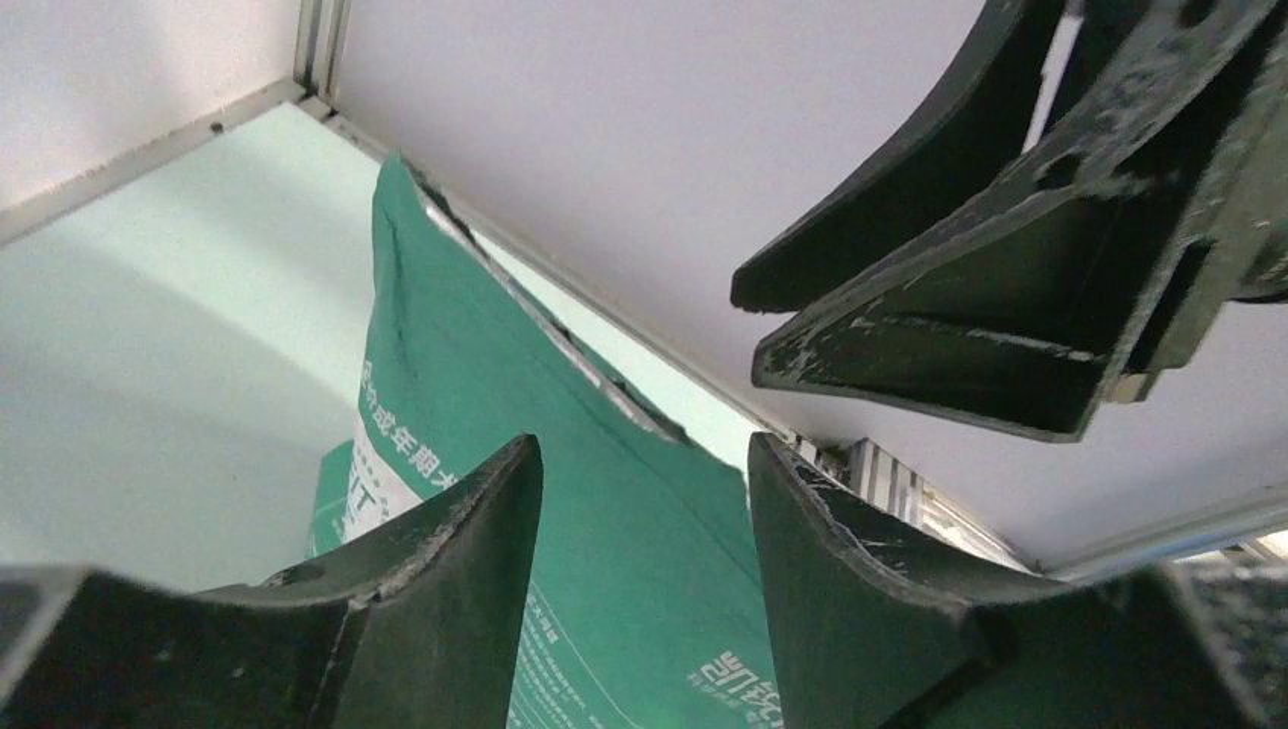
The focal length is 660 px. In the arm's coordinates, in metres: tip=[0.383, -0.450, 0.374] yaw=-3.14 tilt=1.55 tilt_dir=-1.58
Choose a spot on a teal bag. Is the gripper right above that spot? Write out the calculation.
Teal bag: at (646, 634)
Going straight down, the gripper lands at: (586, 496)
Error right in the picture ≈ 0.031 m
Error up in the picture ≈ -0.025 m
Picture right, in the arm's axes = (cos(yaw), sin(yaw)) = (cos(-3.14), sin(-3.14)) = (-1.000, -0.002)
Picture up, in the arm's axes = (-sin(yaw), cos(yaw)) = (0.002, -1.000)
Move = error right × picture right + error up × picture up = 0.031 × (-1.000, -0.002) + (-0.025) × (0.002, -1.000) = (-0.031, 0.025) m
Goal = tip + move = (0.383, -0.450) + (-0.031, 0.025) = (0.352, -0.425) m
Length of the move = √((-0.031)² + 0.025²) = 0.040 m
Lined up (within 0.02 m)? 0.040 ≥ 0.02, so no
